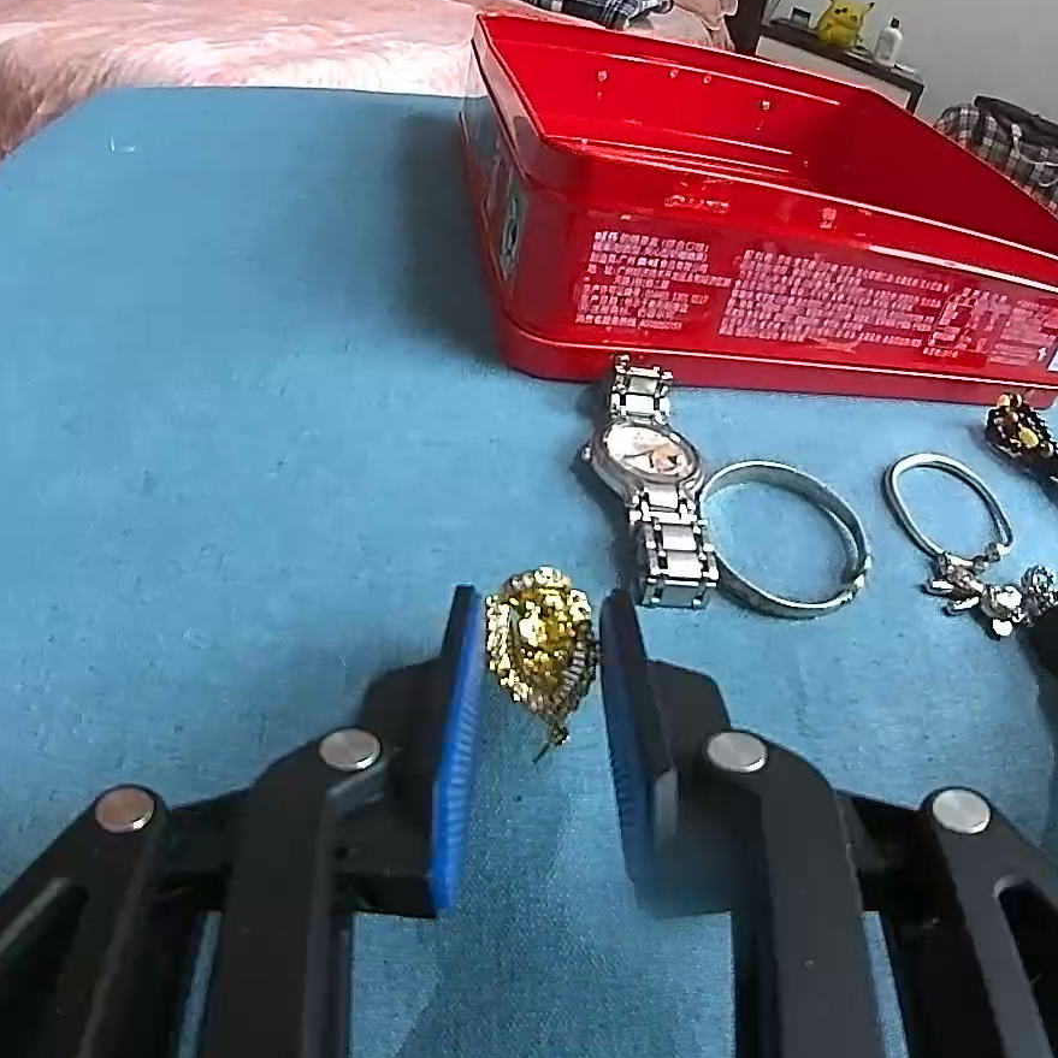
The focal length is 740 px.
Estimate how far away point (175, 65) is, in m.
0.582
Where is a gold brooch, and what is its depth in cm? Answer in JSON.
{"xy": [539, 639], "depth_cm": 11.6}
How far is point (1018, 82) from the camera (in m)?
1.785
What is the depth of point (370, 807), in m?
0.071
